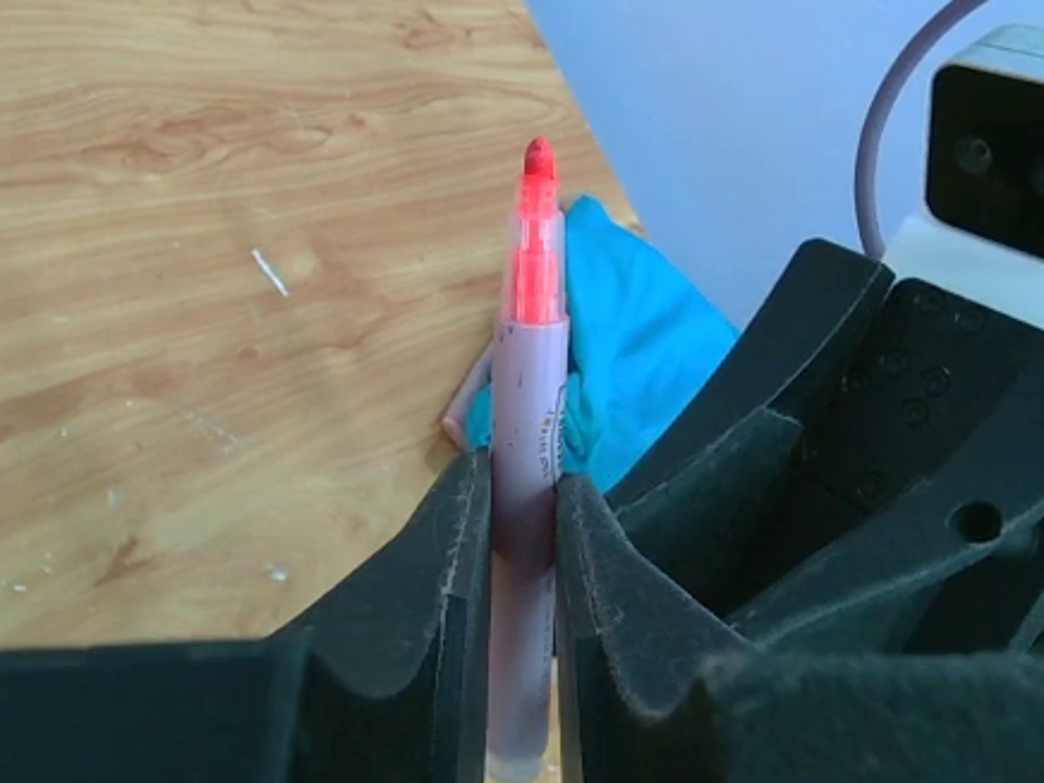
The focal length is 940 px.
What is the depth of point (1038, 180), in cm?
19.3
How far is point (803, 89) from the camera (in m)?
0.717
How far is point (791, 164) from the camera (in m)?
0.737
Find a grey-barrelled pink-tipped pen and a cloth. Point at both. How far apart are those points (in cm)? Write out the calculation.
Grey-barrelled pink-tipped pen: at (532, 305), depth ≈ 13.2 cm
Cloth: at (650, 341), depth ≈ 61.7 cm
Gap across the image ≈ 7.9 cm
Depth gap = 61.7 − 13.2 = 48.5 cm
Total distance = √(gap across the image² + depth gap²) = √(7.9² + 48.5²) = 49.1 cm
